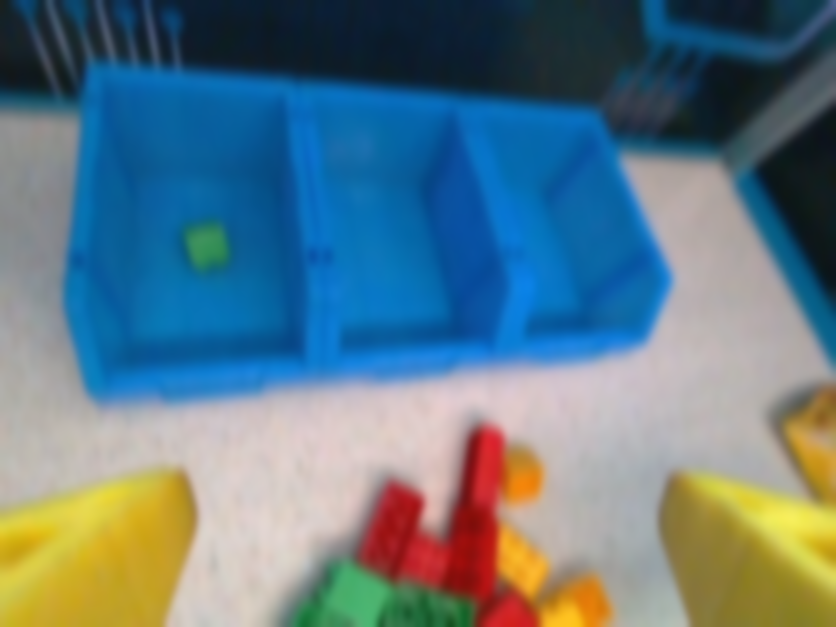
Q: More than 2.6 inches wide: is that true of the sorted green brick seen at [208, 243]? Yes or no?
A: No.
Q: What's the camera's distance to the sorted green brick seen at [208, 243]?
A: 16.8 inches.
